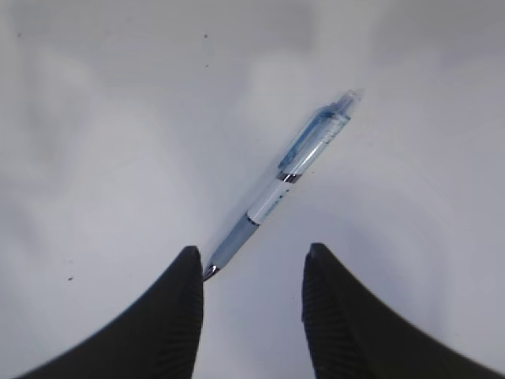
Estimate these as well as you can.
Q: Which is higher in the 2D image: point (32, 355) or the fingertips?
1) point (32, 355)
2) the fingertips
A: 2
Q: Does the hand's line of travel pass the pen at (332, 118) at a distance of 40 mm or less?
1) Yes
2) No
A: 2
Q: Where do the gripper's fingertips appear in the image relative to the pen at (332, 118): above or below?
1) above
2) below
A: 2
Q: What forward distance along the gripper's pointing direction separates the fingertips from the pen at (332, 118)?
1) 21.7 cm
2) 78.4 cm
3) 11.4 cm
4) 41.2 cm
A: 3
